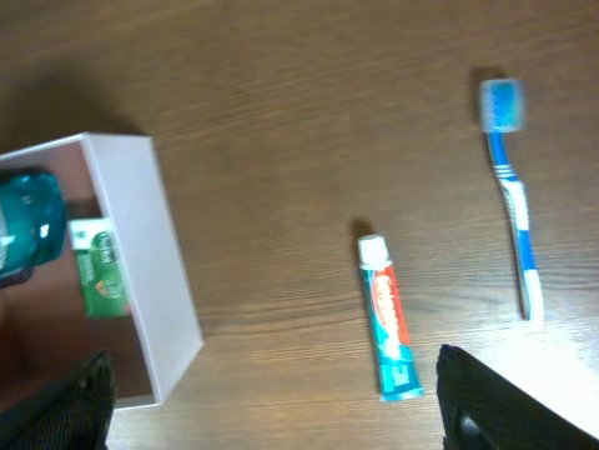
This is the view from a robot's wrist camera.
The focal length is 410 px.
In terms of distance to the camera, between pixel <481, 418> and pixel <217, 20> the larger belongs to pixel <217, 20>.
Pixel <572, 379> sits 13.3 in from the camera.
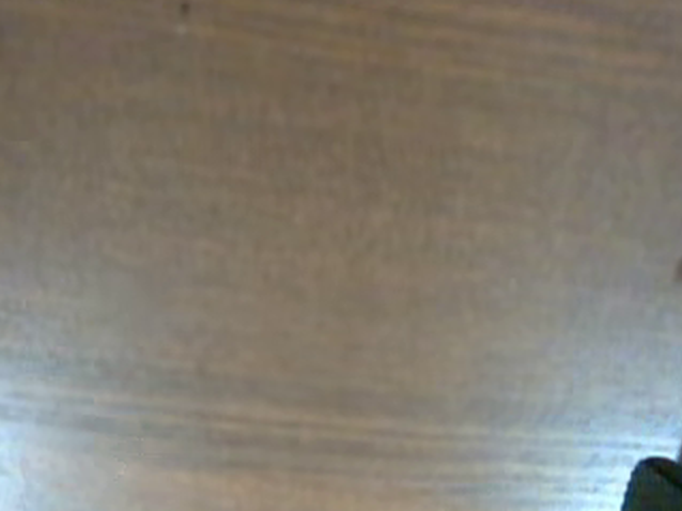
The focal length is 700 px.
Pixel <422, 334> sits 10.7 in from the camera.
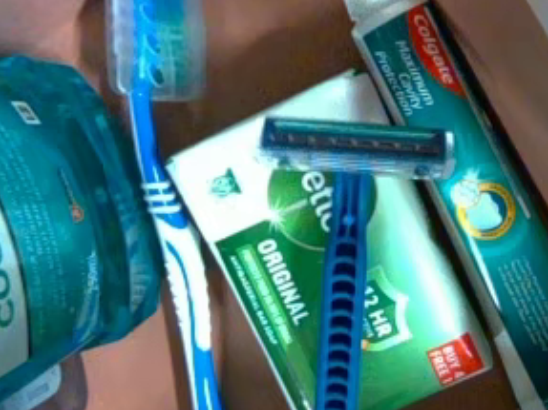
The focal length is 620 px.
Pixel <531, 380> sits 6.7 in from the camera.
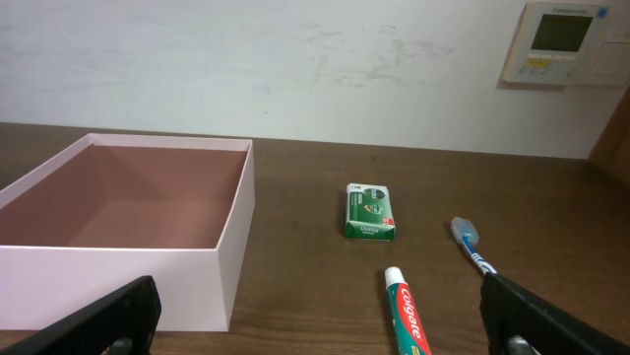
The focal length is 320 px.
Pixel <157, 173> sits 15.6 in from the camera.
